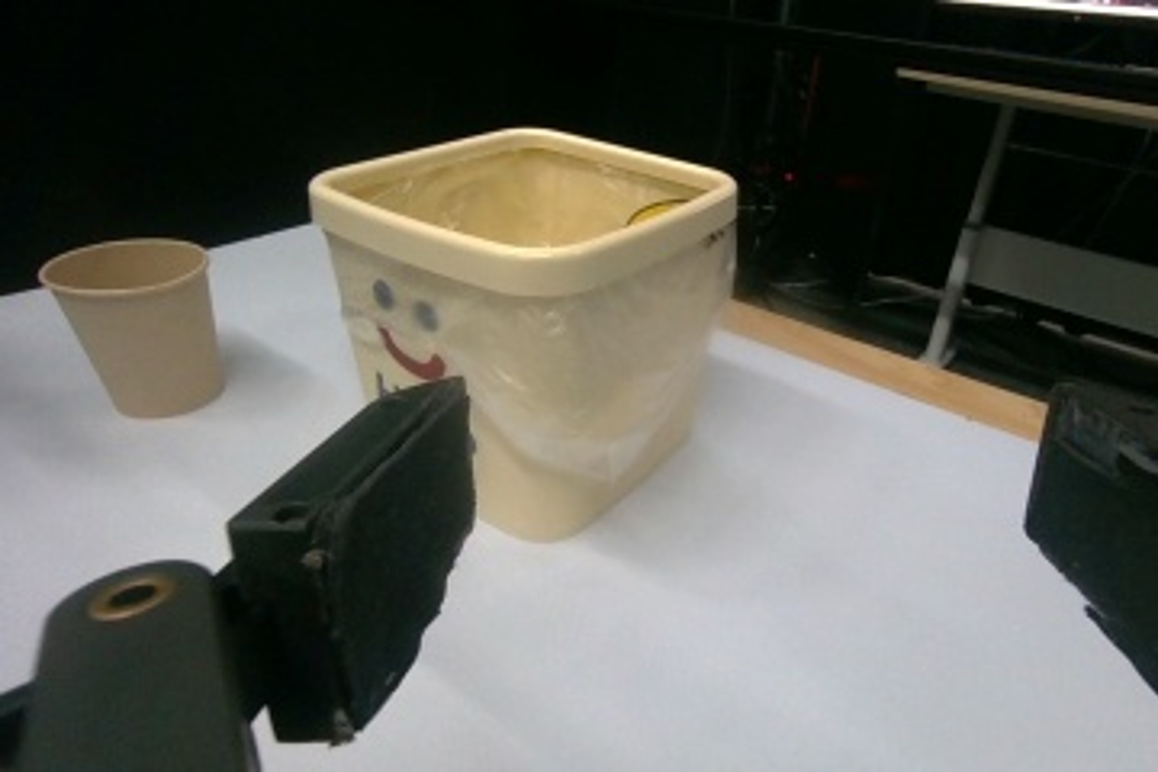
A straight line from the bin seen at 480,281 to the cup seen at 139,358 would be 23.8 cm long.
Side to side, the width of the bin seen at 480,281 is about 18.7 cm.
Along the camera's viewing axis, the bin seen at 480,281 is 26.1 cm out.
